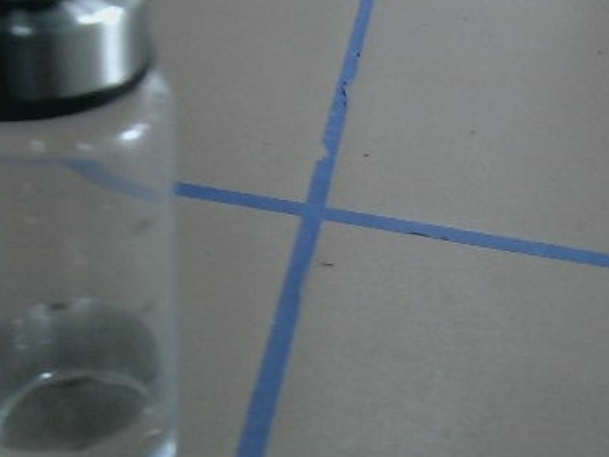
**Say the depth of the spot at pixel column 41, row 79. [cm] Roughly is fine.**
14

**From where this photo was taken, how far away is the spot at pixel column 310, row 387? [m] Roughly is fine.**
0.29

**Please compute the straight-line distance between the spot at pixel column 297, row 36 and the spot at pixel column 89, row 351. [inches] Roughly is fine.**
15

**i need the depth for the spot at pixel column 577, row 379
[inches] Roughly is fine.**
12

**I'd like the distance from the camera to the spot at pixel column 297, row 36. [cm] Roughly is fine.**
52

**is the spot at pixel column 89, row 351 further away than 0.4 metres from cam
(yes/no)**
no

